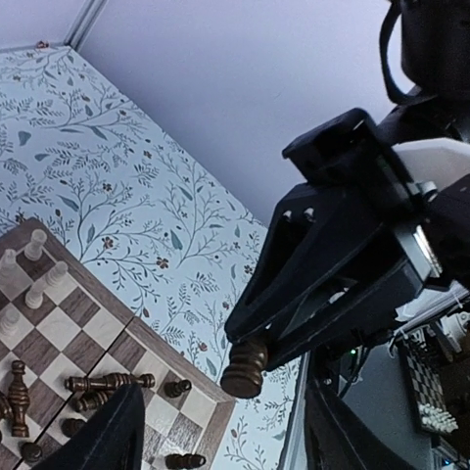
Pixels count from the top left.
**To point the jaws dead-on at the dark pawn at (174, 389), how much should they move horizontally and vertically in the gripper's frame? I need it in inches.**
1.8 inches to the left and 6.4 inches down

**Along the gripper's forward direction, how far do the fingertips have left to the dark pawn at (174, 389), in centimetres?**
12.6 centimetres

